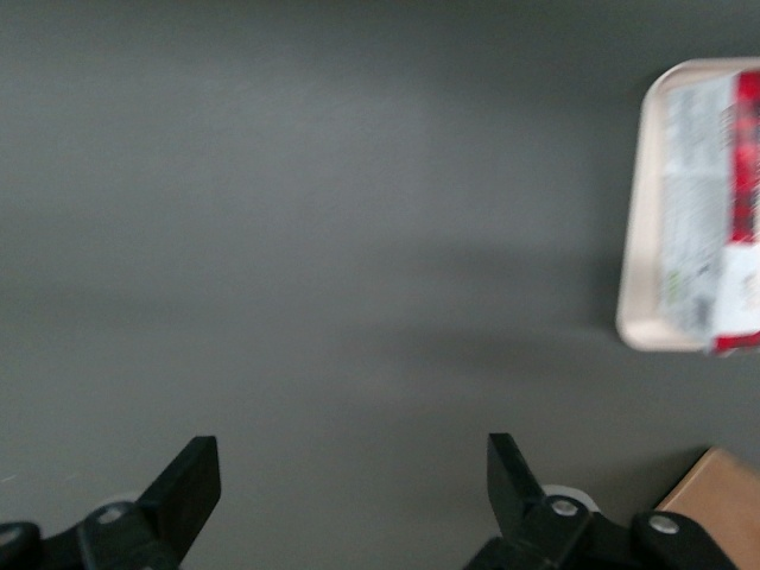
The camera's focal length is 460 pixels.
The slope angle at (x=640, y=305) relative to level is 3°.
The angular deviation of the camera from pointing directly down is 15°.
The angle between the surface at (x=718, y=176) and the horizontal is 85°.
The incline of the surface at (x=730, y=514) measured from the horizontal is 55°.
